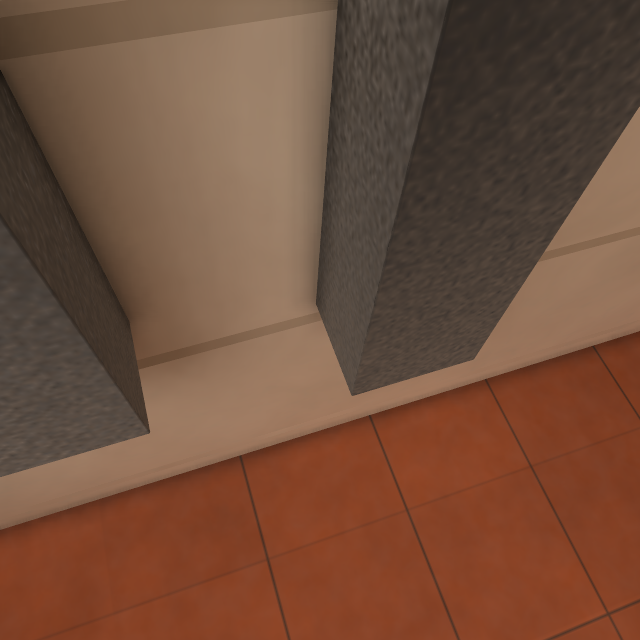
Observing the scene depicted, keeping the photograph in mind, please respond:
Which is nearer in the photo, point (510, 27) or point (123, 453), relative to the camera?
point (510, 27)

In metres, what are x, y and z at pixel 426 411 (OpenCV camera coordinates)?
(0.244, 0.210, 1.255)

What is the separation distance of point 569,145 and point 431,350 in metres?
0.297

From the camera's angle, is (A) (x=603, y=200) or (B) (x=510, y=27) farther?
(A) (x=603, y=200)

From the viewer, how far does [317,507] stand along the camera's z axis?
113.7 cm

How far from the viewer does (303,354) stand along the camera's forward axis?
85.9cm

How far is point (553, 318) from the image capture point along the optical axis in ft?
3.598

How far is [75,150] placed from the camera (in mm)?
420

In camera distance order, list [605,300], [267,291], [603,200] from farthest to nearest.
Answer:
[605,300] → [603,200] → [267,291]

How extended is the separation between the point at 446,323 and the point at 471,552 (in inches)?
28.62

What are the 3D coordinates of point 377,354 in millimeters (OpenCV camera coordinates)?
(62, 37, 587)

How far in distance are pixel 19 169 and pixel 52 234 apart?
0.052 meters

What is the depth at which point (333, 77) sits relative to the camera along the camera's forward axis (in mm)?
437

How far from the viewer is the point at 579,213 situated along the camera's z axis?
30.10 inches

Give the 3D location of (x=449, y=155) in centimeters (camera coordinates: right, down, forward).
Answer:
(8.3, -10.5, 34.9)

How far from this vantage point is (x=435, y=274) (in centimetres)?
47.7

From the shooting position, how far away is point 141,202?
48.6cm

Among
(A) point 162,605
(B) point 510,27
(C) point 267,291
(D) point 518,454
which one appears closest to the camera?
(B) point 510,27

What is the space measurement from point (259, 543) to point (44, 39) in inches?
38.56

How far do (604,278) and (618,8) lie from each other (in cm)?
80.4

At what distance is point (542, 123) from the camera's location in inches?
13.85

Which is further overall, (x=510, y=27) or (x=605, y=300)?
(x=605, y=300)

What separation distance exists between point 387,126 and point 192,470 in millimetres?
972
